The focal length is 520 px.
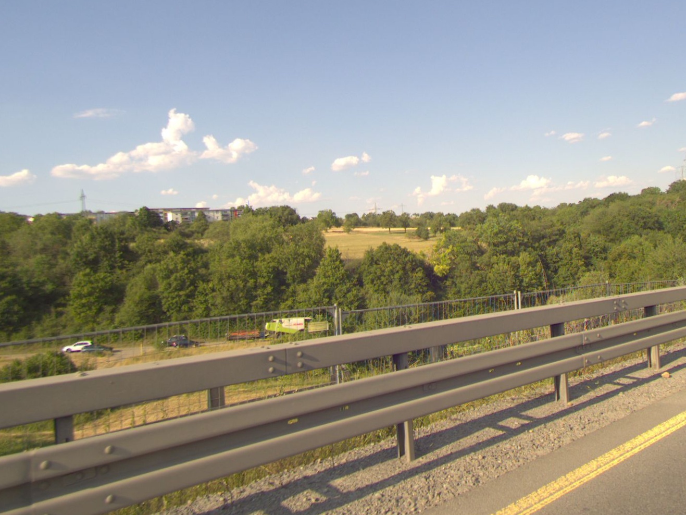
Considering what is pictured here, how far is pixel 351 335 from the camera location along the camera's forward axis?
60.9 m

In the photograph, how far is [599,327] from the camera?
29.6 ft

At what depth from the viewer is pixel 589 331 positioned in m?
9.79

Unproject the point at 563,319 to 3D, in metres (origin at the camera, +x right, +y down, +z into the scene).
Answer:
(28.37, 7.74, 64.21)

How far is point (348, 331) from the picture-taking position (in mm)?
60530

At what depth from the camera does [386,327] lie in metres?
56.9

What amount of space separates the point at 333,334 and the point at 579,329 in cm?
4941

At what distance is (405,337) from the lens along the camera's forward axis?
5760 cm

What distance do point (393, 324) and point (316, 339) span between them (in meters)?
8.60

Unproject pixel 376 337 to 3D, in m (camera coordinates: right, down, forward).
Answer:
(3.89, 8.54, 57.77)

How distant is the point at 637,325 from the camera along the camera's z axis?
35.2 feet

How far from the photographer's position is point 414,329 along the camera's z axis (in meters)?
57.1

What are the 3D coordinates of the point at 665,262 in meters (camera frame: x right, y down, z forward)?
(46.95, 0.82, 71.01)

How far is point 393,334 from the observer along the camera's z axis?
56.5 m
